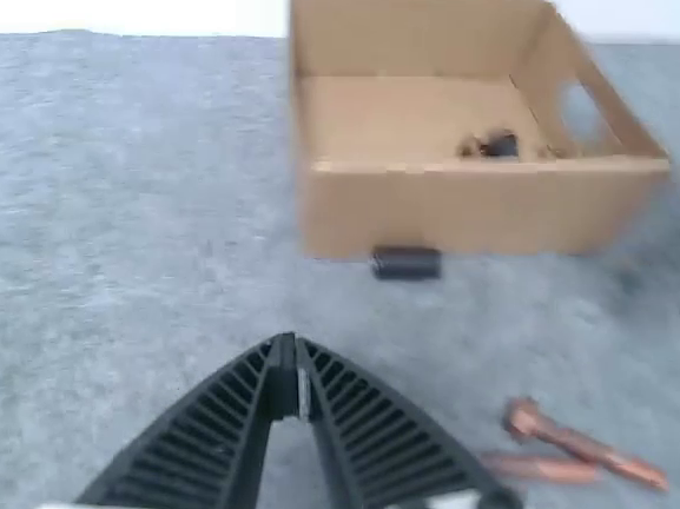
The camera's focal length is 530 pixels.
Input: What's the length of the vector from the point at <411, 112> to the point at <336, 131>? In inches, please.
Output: About 2.5in.
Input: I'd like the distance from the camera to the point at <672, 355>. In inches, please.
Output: About 11.2in.
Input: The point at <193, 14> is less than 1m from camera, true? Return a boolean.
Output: True
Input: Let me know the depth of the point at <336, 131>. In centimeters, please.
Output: About 36.8cm.
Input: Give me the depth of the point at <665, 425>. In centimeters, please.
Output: About 25.9cm.
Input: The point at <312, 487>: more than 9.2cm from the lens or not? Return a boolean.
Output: True
